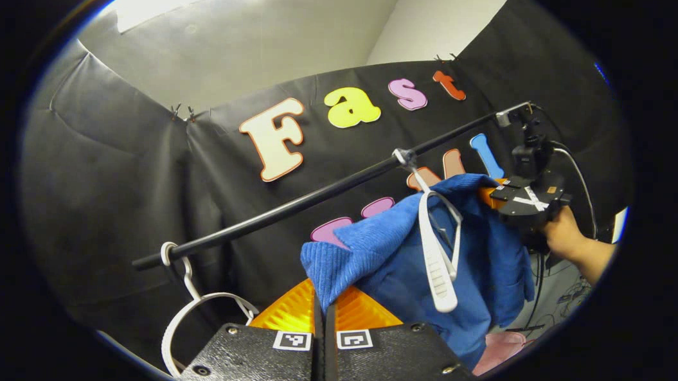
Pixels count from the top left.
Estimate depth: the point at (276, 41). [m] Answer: about 1.198 m
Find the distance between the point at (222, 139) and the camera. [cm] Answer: about 66.7 cm
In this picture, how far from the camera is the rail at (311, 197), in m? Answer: about 0.235 m
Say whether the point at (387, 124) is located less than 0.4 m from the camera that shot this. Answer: no
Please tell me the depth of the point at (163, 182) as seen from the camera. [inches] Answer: about 16.4 in
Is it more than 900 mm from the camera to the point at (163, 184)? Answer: no
